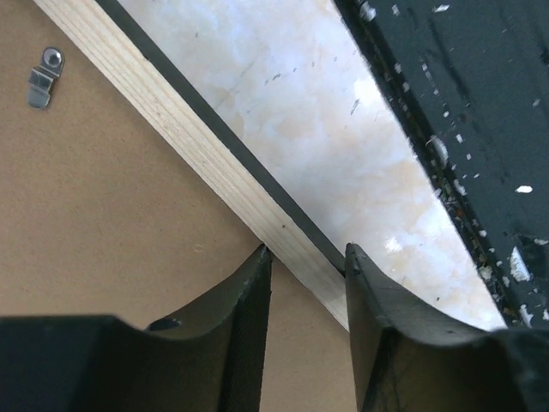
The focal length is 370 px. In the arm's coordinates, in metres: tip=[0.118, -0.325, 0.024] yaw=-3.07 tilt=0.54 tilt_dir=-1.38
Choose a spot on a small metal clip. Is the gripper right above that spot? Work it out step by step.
Small metal clip: pixel (46, 72)
Spot straight below the gripper: (309, 247)
Error right in the picture ≈ -0.098 m
Error up in the picture ≈ 0.070 m
Picture right, in the arm's axes = (cos(yaw), sin(yaw)) = (cos(-3.07), sin(-3.07)) = (-0.997, -0.072)
Picture up, in the arm's axes = (-sin(yaw), cos(yaw)) = (0.072, -0.997)
Move = error right × picture right + error up × picture up = -0.098 × (-0.997, -0.072) + 0.070 × (0.072, -0.997) = (0.103, -0.063) m
New position = tip + move = (0.118, -0.325) + (0.103, -0.063) = (0.221, -0.388) m
Length of the move = √(0.103² + (-0.063)²) = 0.121 m
Lined up (within 0.02 m)? 0.121 ≥ 0.02, so no
